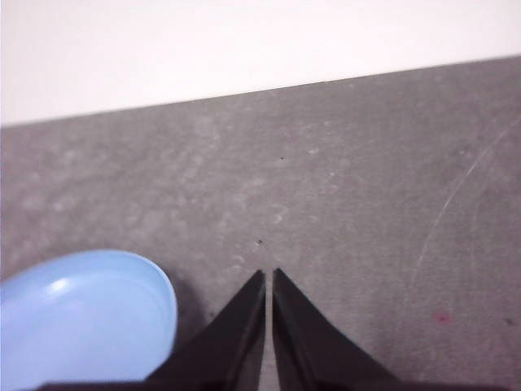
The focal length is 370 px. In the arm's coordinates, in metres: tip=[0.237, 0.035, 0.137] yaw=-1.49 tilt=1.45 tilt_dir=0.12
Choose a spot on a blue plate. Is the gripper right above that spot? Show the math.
Blue plate: at (82, 318)
Spot straight below the gripper: below the image
Error right in the image ≈ -0.175 m
Error up in the image ≈ 0.116 m
Image right, in the arm's axes = (cos(yaw), sin(yaw)) = (cos(-1.49), sin(-1.49)) = (0.081, -0.997)
Image up, in the arm's axes = (-sin(yaw), cos(yaw)) = (0.997, 0.081)
Move = error right * image right + error up * image up = -0.175 * (0.081, -0.997) + 0.116 * (0.997, 0.081) = (0.101, 0.184) m
New position = tip + move = (0.237, 0.035) + (0.101, 0.184) = (0.338, 0.219) m
Distance to move = sqrt(0.101^2 + 0.184^2) = 0.210 m
Lined up (within 0.02 m)? 0.210 >= 0.02, so no
